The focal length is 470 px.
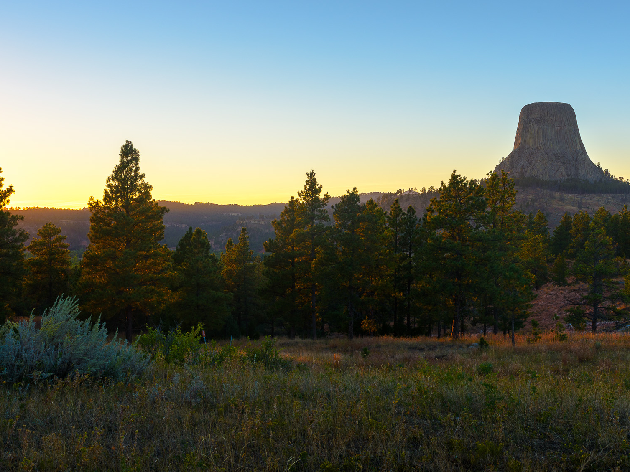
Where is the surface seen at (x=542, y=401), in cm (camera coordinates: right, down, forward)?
(282, 204, 593)

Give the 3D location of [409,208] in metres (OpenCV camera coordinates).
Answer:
(7.74, -2.32, 38.15)

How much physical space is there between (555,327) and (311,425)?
154ft

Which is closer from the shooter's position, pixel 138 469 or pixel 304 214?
pixel 138 469

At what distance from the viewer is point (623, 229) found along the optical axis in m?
66.8

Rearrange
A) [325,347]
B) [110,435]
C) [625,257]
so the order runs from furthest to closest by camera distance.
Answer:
1. [625,257]
2. [325,347]
3. [110,435]

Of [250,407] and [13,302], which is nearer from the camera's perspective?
[250,407]

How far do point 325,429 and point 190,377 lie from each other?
9.44 ft

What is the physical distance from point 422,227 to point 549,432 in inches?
1219

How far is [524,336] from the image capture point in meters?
35.6

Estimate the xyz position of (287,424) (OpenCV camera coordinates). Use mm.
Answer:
(-281, 1942, 5011)

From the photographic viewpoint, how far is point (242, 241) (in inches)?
1907

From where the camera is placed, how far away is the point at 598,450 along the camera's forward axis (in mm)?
4630

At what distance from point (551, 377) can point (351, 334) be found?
26.6 metres

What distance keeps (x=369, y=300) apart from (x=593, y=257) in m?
22.1

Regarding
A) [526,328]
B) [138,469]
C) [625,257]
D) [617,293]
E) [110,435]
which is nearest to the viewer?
[138,469]

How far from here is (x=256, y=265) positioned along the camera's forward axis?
5133cm

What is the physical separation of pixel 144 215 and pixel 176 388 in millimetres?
27107

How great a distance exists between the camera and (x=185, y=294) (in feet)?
126

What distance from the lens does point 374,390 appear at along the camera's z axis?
649 centimetres

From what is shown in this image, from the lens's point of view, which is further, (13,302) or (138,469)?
(13,302)

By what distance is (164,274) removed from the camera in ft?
104

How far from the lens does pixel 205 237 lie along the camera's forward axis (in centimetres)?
4259
